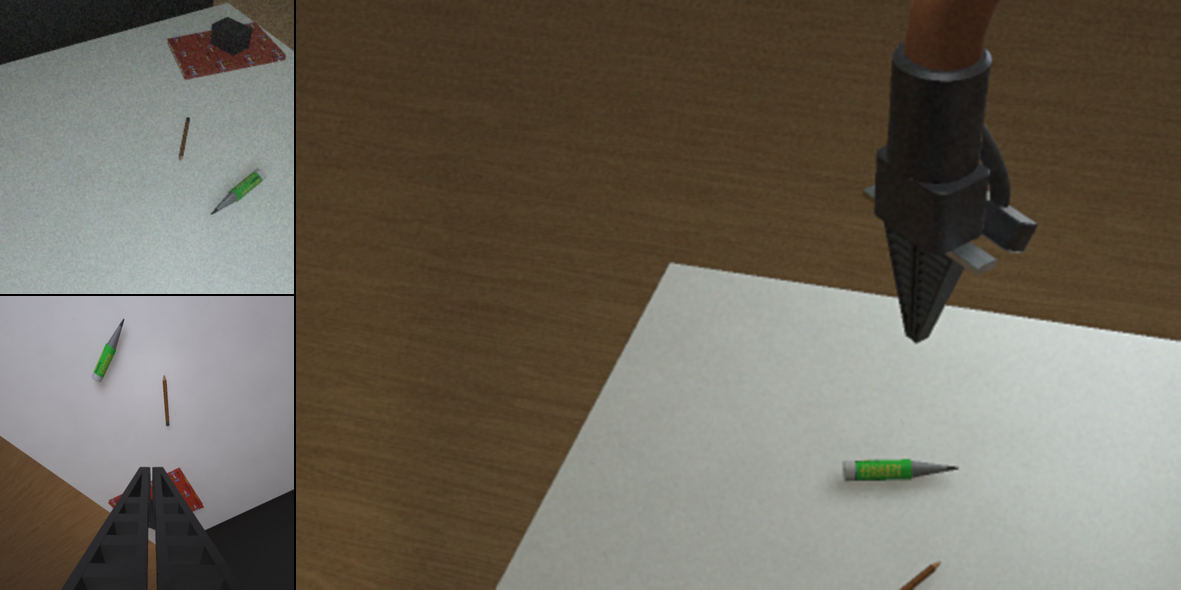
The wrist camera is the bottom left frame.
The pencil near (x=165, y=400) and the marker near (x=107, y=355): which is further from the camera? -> pencil
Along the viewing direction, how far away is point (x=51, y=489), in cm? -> 129.6
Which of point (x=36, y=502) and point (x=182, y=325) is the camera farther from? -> point (x=36, y=502)
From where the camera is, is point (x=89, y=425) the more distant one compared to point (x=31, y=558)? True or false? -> False
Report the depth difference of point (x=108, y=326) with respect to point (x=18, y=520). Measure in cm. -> -122.0
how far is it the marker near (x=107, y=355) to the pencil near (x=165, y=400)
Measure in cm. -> 13.2
